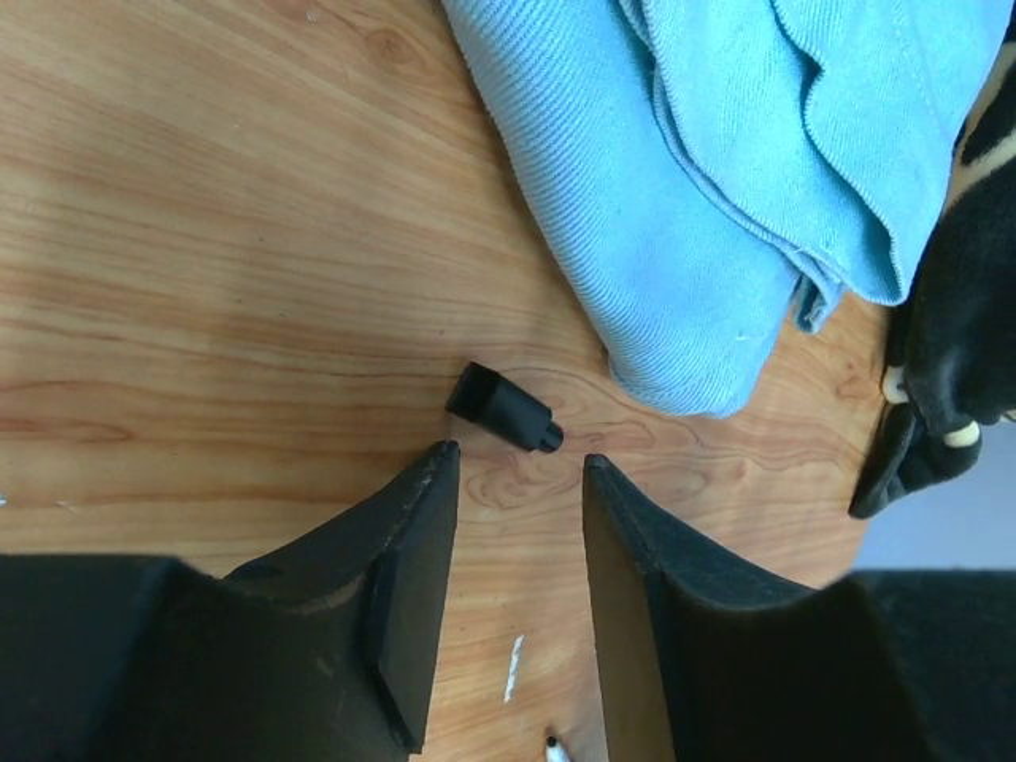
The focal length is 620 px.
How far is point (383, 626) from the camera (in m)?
0.08
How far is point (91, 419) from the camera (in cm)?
9.8
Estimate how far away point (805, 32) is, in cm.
14.1
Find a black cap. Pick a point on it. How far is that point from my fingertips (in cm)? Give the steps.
Where the fingertips would meet: pixel (514, 464), depth ≈ 14.9 cm
Black cap: pixel (484, 397), depth ≈ 14.3 cm
Ahead = object depth - fingertip depth = 14.3 - 14.9 = -0.6 cm
Right of the fingertips ≈ -0.7 cm
Down from the fingertips ≈ -1.6 cm
Straight-line distance = √(ahead² + right² + down²) = √((-0.6)² + (-0.7)² + (-1.6)²) = 1.8 cm
